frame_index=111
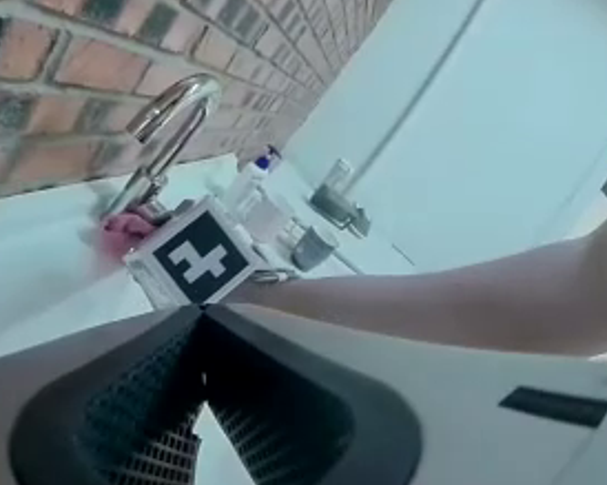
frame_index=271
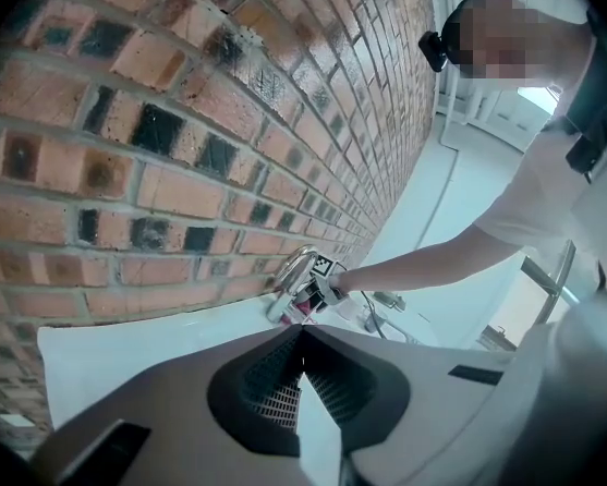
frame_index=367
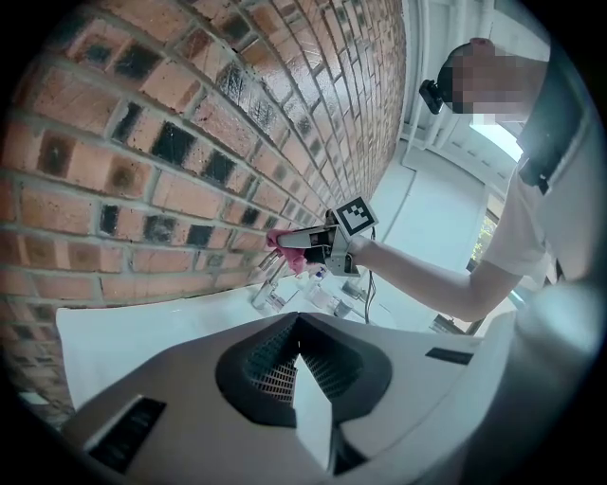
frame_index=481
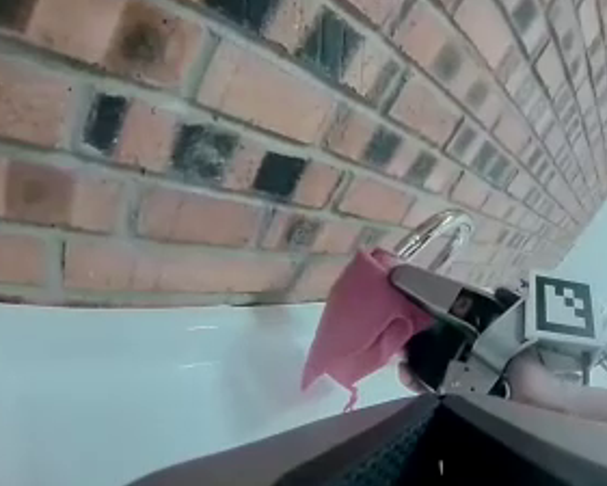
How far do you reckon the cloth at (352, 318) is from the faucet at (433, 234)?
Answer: 12.3 cm
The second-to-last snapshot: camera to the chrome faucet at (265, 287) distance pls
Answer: 43.8 cm
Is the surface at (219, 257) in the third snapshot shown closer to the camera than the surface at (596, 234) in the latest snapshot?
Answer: Yes
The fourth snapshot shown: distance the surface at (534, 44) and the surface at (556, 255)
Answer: 119.5 cm
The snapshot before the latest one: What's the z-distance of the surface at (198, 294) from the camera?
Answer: 30.1 cm
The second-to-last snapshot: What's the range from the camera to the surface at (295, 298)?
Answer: 67.7 cm
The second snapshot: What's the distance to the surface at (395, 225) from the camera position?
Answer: 147.3 cm
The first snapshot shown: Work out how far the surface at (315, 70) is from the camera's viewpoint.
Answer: 102.4 cm
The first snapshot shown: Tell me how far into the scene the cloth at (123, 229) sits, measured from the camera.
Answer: 37.3 cm
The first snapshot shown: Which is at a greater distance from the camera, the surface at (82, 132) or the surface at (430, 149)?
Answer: The surface at (430, 149)
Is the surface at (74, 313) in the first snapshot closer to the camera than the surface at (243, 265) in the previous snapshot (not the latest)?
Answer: Yes
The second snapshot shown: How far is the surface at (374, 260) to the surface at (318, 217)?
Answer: 130.0 cm
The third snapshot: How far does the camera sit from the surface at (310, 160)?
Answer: 36.4 cm
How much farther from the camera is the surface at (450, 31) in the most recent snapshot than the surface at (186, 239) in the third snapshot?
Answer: 5.8 cm
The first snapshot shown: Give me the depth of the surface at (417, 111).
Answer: 153.8 cm
